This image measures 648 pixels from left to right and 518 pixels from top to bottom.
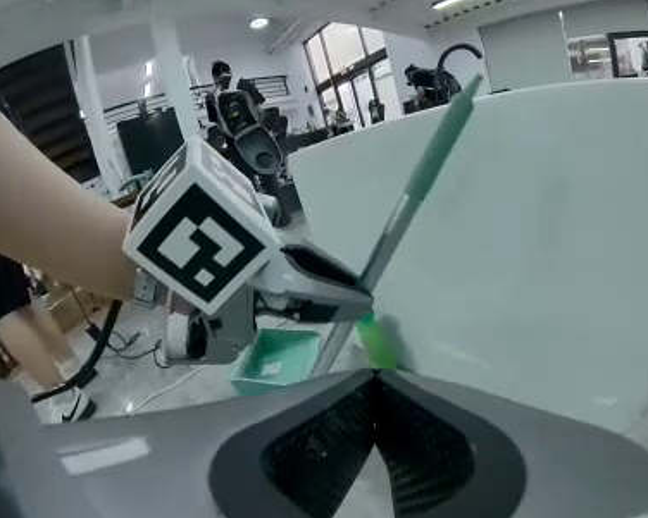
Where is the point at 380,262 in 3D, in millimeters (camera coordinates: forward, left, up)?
(238, -51, -3)

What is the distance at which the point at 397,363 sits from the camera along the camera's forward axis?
60.9 centimetres

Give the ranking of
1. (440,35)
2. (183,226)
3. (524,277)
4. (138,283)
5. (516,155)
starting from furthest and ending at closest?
1. (440,35)
2. (524,277)
3. (516,155)
4. (138,283)
5. (183,226)

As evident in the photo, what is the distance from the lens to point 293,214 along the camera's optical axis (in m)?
2.92

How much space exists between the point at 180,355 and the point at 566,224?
0.40 meters

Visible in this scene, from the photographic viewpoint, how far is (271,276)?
0.600ft

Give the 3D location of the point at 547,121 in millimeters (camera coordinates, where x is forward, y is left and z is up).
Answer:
(183, -217, 143)

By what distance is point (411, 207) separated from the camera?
0.22 metres

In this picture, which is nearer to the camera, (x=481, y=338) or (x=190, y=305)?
(x=190, y=305)

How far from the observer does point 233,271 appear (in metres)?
0.15

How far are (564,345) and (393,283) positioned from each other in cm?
30.7

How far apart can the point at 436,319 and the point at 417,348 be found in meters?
0.12

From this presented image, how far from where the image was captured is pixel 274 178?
8.338ft

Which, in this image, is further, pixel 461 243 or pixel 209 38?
pixel 209 38

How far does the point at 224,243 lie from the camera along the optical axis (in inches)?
5.75

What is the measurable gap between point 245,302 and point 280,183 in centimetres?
269.4

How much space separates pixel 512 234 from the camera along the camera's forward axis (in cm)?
26.4

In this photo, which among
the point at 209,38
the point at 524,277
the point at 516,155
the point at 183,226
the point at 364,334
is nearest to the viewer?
the point at 183,226

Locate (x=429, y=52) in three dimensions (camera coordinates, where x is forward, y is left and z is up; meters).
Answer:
(4.357, -2.038, 4.444)

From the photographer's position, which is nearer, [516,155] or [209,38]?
[516,155]

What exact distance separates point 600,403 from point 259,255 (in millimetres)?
514

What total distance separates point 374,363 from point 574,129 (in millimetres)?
569

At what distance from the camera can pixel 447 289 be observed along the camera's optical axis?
0.39 m
